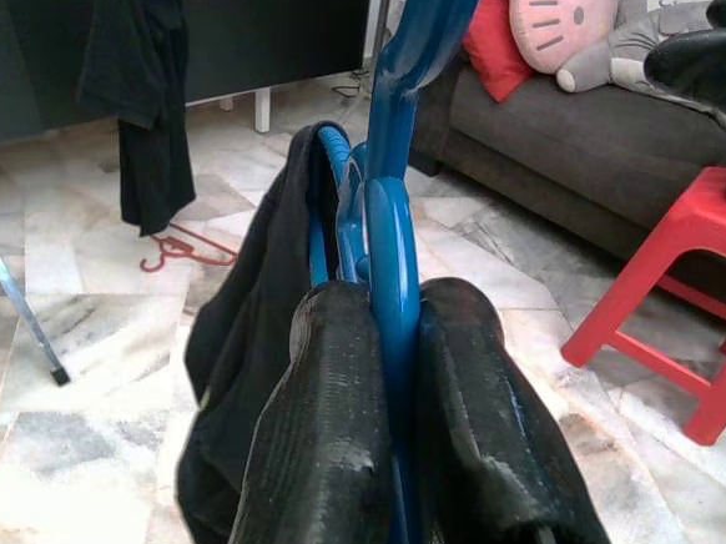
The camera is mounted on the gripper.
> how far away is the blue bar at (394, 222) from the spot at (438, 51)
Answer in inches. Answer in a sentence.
distance from the spot at (438, 51) to the blue bar at (394, 222) is roughly 1.1in
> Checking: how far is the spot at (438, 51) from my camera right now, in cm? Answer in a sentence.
The spot at (438, 51) sits 7.4cm from the camera.
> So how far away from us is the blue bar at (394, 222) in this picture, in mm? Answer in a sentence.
The camera sees the blue bar at (394, 222) at a depth of 87mm.
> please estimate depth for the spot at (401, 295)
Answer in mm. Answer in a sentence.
The camera is separated from the spot at (401, 295) by 82mm.
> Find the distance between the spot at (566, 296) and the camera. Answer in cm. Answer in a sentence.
The spot at (566, 296) sits 130.1cm from the camera.
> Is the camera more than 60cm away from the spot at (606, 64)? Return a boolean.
True
